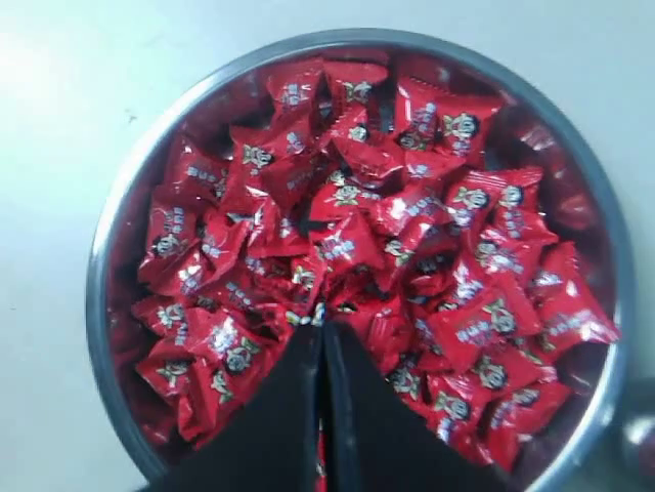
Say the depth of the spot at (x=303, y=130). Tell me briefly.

The spot at (x=303, y=130) is at a depth of 9.5 in.

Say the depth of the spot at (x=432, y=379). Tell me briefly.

The spot at (x=432, y=379) is at a depth of 9.2 in.

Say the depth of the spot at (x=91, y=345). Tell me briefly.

The spot at (x=91, y=345) is at a depth of 8.5 in.

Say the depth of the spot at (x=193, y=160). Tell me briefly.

The spot at (x=193, y=160) is at a depth of 9.4 in.

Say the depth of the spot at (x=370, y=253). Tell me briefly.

The spot at (x=370, y=253) is at a depth of 8.4 in.

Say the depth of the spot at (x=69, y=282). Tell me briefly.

The spot at (x=69, y=282) is at a depth of 10.2 in.

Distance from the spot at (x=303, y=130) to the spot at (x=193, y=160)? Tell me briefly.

Measured point to point, the spot at (x=193, y=160) and the spot at (x=303, y=130) are 2.1 in apart.

